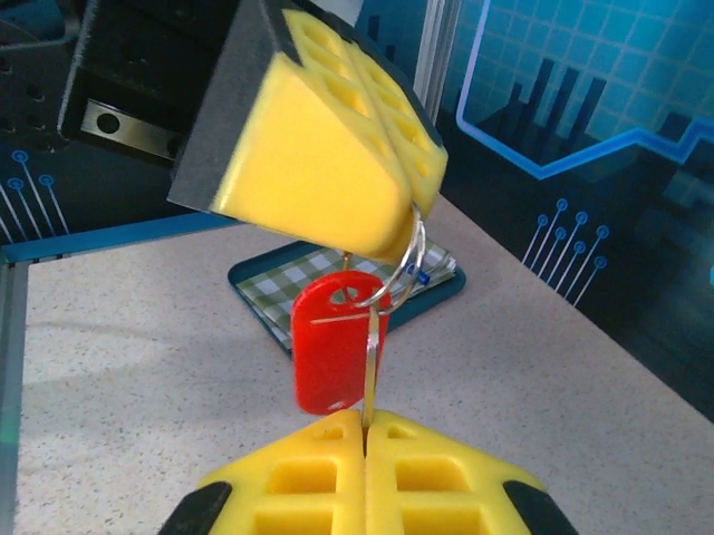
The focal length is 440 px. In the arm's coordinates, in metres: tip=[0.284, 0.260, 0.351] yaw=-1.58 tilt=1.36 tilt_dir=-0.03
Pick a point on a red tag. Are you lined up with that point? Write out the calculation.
Red tag: at (333, 348)
Going straight down, the gripper lands: below the image
Gap right in the image ≈ -0.008 m
Gap up in the image ≈ 0.017 m
Image right, in the arm's axes = (cos(yaw), sin(yaw)) = (cos(-1.58), sin(-1.58)) = (-0.009, -1.000)
Image up, in the arm's axes = (-sin(yaw), cos(yaw)) = (1.000, -0.009)
Move = gap right · image right + gap up · image up = -0.008 · (-0.009, -1.000) + 0.017 · (1.000, -0.009) = (0.017, 0.008) m
Goal = tip + move = (0.284, 0.260) + (0.017, 0.008) = (0.301, 0.268) m
Length of the move = √(0.017² + 0.008²) = 0.019 m
Lined up (within 0.02 m)? 0.019 < 0.02, so yes
